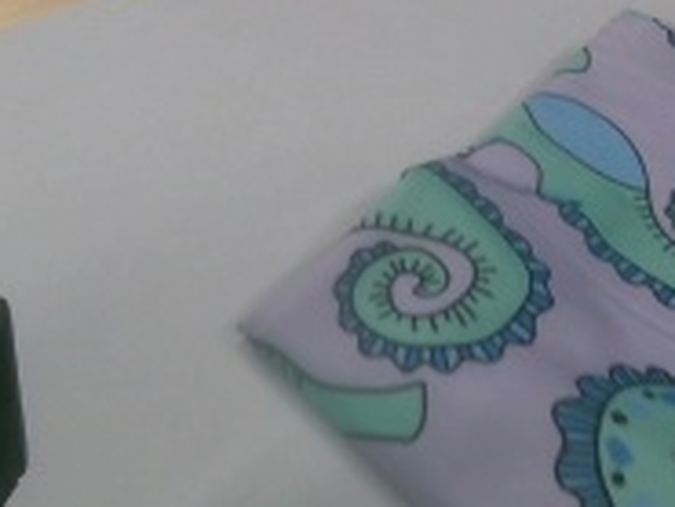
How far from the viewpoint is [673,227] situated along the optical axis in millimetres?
181

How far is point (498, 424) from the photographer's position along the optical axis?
0.14 m

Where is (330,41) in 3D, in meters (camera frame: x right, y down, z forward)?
(-0.003, -0.063, 0.238)

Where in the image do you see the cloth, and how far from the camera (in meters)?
[658,322], 0.160 meters

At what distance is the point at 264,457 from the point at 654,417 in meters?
0.07

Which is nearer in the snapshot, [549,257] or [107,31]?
[549,257]

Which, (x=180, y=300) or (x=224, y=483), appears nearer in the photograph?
(x=224, y=483)

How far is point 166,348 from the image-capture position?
6.22 inches

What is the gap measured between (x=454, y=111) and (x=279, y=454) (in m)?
0.11

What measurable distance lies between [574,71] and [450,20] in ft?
0.17

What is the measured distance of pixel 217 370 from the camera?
15.5 cm

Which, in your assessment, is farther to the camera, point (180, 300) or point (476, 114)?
point (476, 114)

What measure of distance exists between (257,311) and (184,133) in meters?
0.07

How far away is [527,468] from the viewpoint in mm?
133

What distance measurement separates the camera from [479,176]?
0.18 metres

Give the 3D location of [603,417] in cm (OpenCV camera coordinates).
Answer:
(4.5, 2.8, 13.7)

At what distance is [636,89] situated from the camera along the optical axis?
20.5 cm

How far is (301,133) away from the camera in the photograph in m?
0.21
